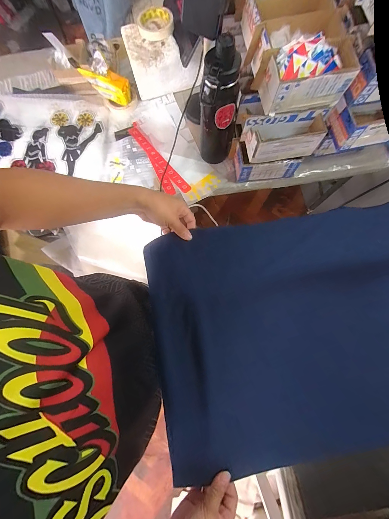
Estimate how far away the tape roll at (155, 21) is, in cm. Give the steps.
Endpoints: (137, 24), (173, 24)
True size ≈ 9.7 cm
Size in the image = 173 − 137 = 36 px
Focal length ≈ 220 px
Depth = focal length × true size ÷ size in the image = 220 × 9.7 ÷ 36 = 59.3 cm
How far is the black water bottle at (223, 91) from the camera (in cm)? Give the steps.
Endpoints: (227, 32), (210, 164)
True size ≈ 30.3 cm
Size in the image = √((227 − 210)² + (164 − 32)²) = 133 px
Depth = focal length × true size ÷ size in the image = 220 × 30.3 ÷ 133 = 50.1 cm
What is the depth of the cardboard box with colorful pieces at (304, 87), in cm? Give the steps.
Endpoints: (258, 90), (359, 65)
True size ≈ 20.8 cm
Size in the image = √((359 − 258)² + (90 − 65)²) = 104 px
Depth = focal length × true size ÷ size in the image = 220 × 20.8 ÷ 104 = 44.0 cm
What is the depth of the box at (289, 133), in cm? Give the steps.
Endpoints: (240, 140), (327, 131)
True size ≈ 20.0 cm
Size in the image = √((327 − 240)² + (140 − 131)²) = 87 px
Depth = focal length × true size ÷ size in the image = 220 × 20.0 ÷ 87 = 50.6 cm
